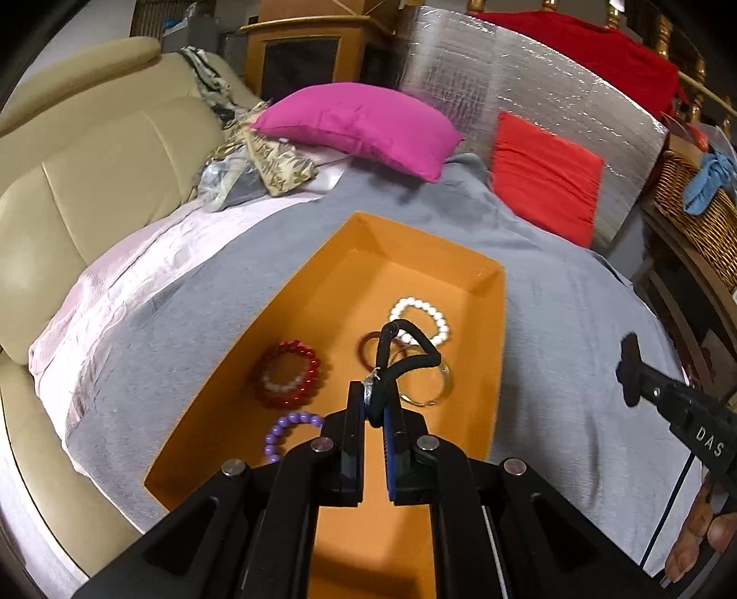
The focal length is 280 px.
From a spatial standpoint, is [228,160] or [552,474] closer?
[552,474]

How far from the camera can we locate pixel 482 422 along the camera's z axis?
0.197 meters

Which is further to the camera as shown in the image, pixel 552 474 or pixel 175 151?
pixel 175 151

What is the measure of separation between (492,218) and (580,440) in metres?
0.462

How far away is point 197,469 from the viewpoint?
0.557ft

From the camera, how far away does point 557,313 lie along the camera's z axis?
0.370 meters

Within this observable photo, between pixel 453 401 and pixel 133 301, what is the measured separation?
1.278 ft

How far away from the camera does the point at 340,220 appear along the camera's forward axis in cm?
43.6

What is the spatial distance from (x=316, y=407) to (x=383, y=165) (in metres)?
0.485

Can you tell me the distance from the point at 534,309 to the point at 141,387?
505 millimetres

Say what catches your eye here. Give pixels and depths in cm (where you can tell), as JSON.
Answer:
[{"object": "grey blanket", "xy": [575, 332], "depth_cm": 34.8}, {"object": "orange tray", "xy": [493, 322], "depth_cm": 27.7}, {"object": "thin black hair tie", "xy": [406, 355]}]

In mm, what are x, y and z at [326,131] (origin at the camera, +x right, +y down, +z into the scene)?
(-74, -334, 427)

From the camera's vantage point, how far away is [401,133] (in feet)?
1.327

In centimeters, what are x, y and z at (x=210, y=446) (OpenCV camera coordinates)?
(-12.7, 10.4, 18.5)

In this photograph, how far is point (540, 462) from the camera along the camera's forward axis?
0.703 feet

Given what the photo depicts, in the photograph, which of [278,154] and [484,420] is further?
[278,154]

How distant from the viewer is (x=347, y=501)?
0.203 feet

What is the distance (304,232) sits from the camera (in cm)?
39.6
